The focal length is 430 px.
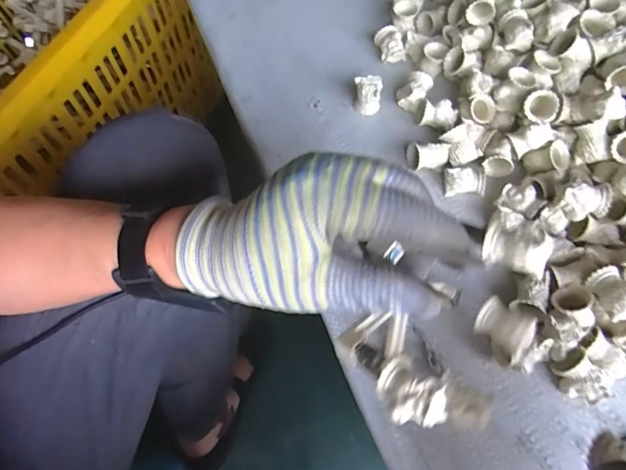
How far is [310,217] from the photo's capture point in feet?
0.687

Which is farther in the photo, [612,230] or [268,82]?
[268,82]

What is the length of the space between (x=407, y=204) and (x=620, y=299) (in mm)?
175

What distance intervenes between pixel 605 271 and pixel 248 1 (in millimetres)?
439

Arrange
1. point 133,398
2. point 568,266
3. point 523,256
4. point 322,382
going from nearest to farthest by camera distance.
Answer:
point 523,256
point 568,266
point 133,398
point 322,382

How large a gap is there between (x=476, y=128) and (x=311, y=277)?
23.4cm

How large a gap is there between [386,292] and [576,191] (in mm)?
189

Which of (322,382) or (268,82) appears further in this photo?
(322,382)

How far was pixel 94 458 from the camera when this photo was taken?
369 millimetres

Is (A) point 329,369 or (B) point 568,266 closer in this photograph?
(B) point 568,266

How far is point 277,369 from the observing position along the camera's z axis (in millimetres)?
674

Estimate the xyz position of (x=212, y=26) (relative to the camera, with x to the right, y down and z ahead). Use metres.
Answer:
(-0.109, -0.225, 0.471)

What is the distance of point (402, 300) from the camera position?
0.213m

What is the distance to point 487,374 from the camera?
0.969ft

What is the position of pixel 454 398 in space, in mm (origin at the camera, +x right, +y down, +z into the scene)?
(84, 96, 257)

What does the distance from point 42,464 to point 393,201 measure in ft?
1.209

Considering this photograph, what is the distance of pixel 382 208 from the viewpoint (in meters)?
0.206

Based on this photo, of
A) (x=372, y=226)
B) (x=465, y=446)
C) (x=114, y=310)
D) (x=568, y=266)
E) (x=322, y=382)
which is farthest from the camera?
(x=322, y=382)

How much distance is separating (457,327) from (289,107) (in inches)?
9.62

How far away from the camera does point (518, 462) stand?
0.888ft

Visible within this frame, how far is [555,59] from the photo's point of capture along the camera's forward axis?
0.353 metres

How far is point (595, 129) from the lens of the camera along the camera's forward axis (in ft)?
1.086

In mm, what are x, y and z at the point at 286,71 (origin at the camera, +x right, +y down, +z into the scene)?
(-27, -162, 429)
